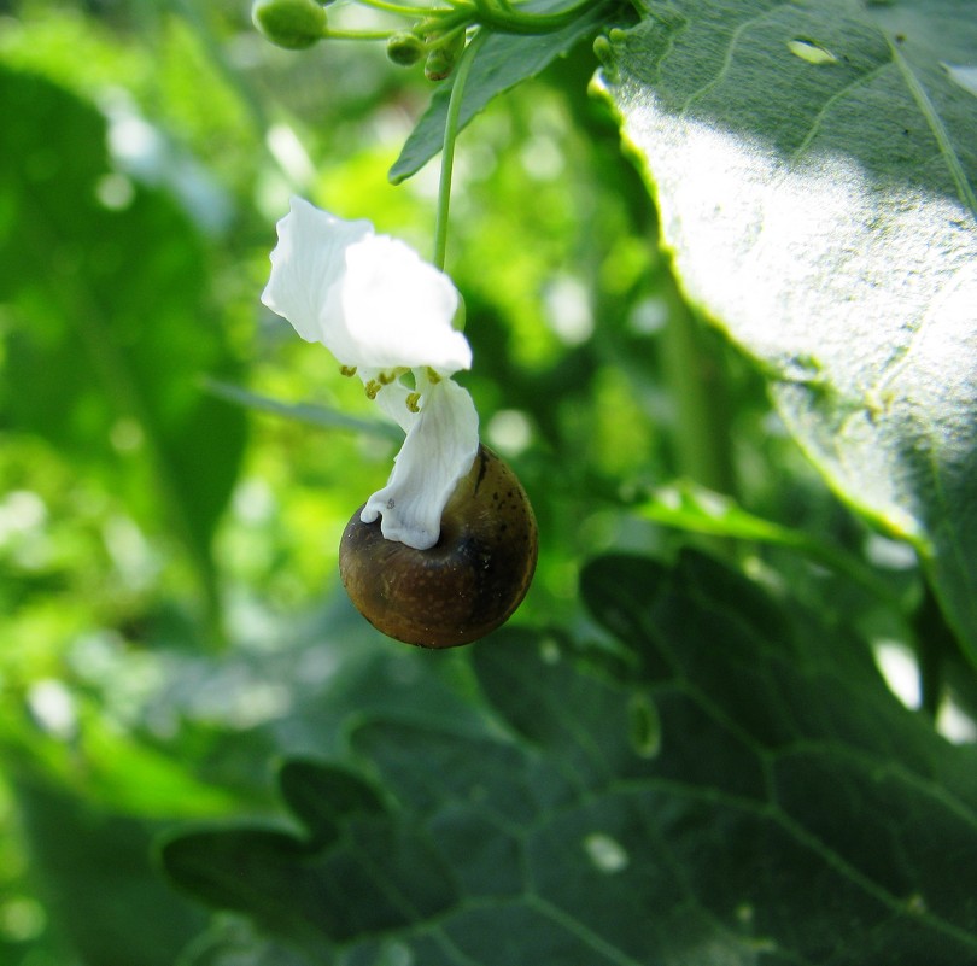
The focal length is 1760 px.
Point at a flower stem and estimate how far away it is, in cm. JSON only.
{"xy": [450, 144], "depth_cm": 10.1}
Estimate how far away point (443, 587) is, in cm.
10.0
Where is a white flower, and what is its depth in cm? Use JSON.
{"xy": [385, 352], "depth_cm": 9.8}
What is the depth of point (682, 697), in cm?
14.4
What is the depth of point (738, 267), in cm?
9.4
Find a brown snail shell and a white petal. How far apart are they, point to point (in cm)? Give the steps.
Brown snail shell: pixel (448, 567), depth: about 10.0 cm
White petal: pixel (427, 467), depth: about 10.4 cm
Offset in the image plane: about 0.6 cm
Depth offset = 10.4 - 10.0 = 0.4 cm
Straight-line distance = sqrt(offset in the image plane^2 + depth offset^2) = sqrt(0.6^2 + 0.4^2) = 0.7 cm
